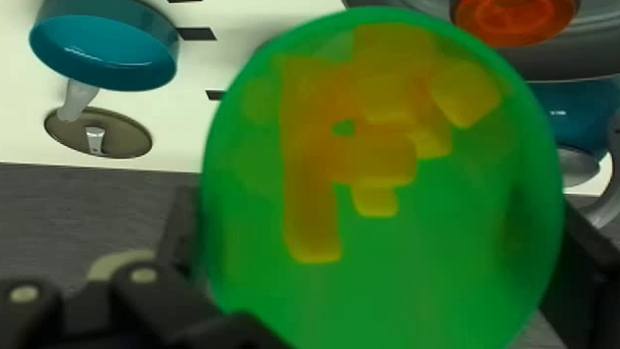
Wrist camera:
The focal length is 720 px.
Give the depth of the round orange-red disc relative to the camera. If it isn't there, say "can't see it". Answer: 44.4 cm
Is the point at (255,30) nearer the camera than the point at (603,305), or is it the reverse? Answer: the point at (603,305)
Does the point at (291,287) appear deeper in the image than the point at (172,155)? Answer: nope
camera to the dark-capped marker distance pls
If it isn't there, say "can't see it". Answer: can't see it
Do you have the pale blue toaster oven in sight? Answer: nope
